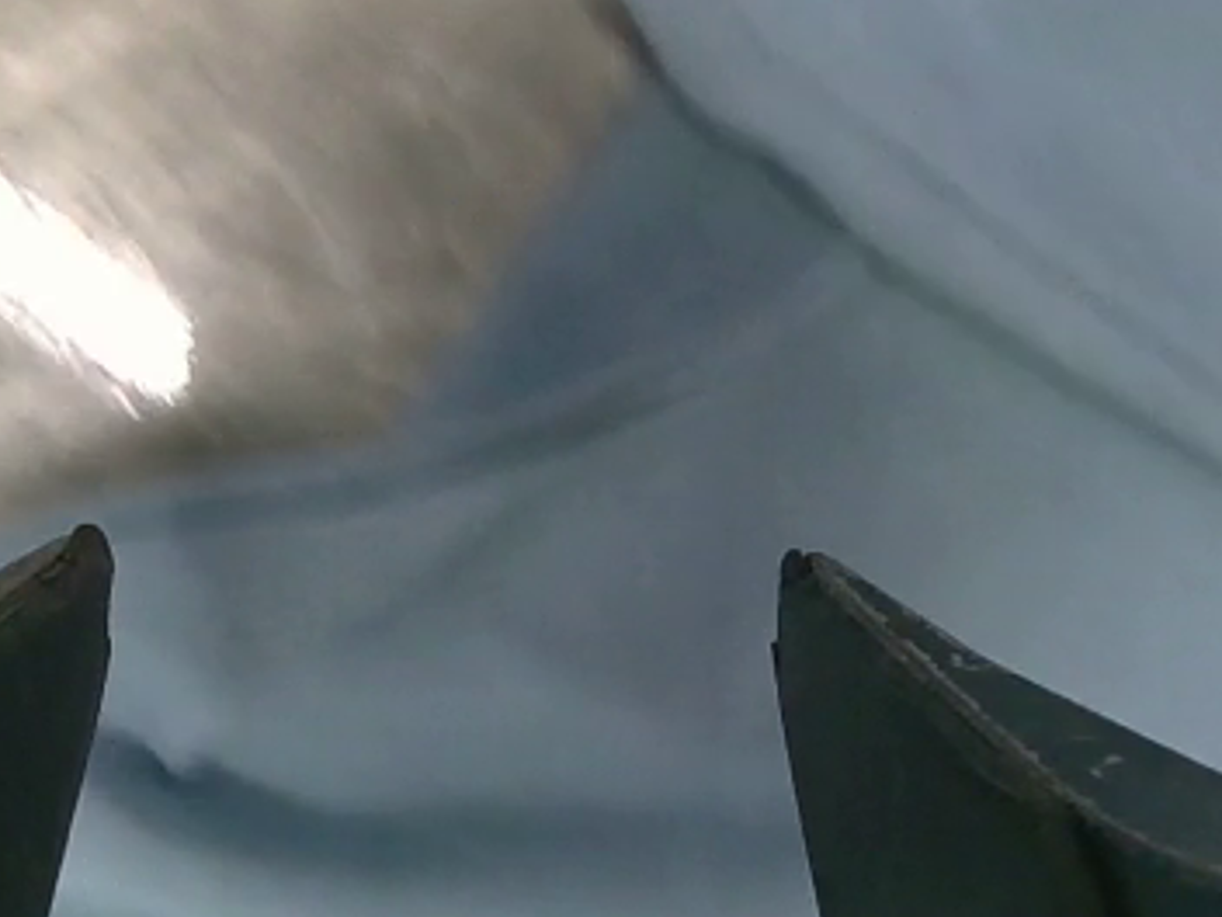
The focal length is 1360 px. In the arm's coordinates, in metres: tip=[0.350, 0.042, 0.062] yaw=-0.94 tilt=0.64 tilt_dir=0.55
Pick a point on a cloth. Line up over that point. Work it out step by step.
Cloth: pixel (1091, 241)
Going straight down, the gripper lands at: (436, 451)
Offset right in the picture ~ 0.092 m
Offset up in the picture ~ 0.032 m
Picture right, in the arm's axes = (cos(yaw), sin(yaw)) = (cos(-0.94), sin(-0.94)) = (0.590, -0.808)
Picture up, in the arm's axes = (-sin(yaw), cos(yaw)) = (0.808, 0.590)
Move = offset right * picture right + offset up * picture up = 0.092 * (0.590, -0.808) + 0.032 * (0.808, 0.590) = (0.080, -0.055) m
Goal = tip + move = (0.350, 0.042) + (0.080, -0.055) = (0.430, -0.013) m
Distance to move = sqrt(0.080**2 + (-0.055)**2) = 0.097 m
Lined up before moving (within 0.02 m)? 0.097 >= 0.02, so no
